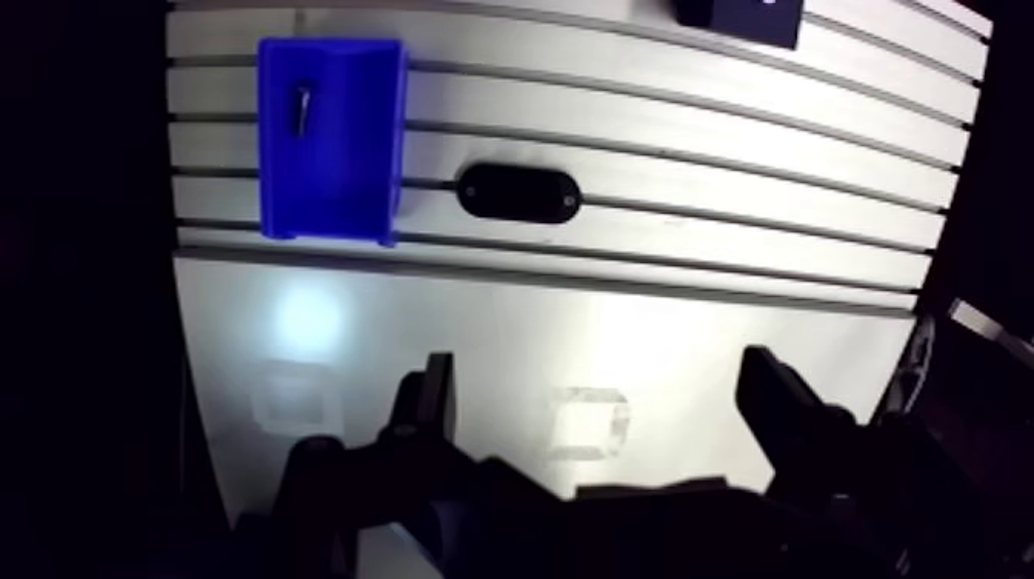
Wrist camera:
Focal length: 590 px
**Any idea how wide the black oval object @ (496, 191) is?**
0.044 meters

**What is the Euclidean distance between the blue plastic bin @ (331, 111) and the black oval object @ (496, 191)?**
0.152 meters

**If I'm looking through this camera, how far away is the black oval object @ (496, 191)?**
0.483 meters

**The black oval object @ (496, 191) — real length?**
0.104 meters

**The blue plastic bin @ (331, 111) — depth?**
0.456 meters

